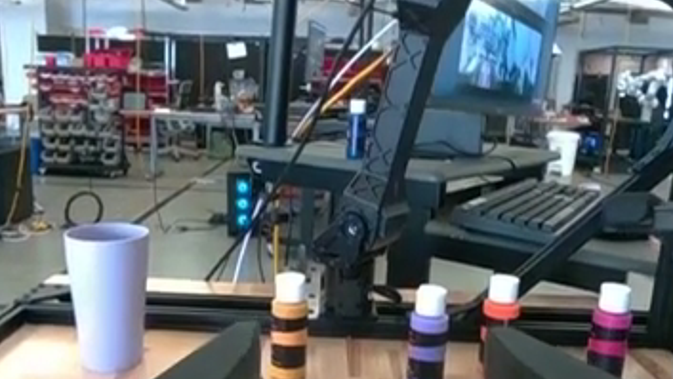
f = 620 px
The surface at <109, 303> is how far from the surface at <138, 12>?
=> 203.1 inches.
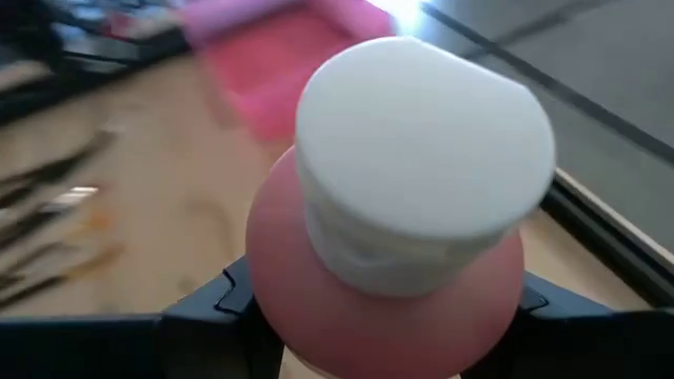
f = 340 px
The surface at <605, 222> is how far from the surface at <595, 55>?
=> 72.5 inches.
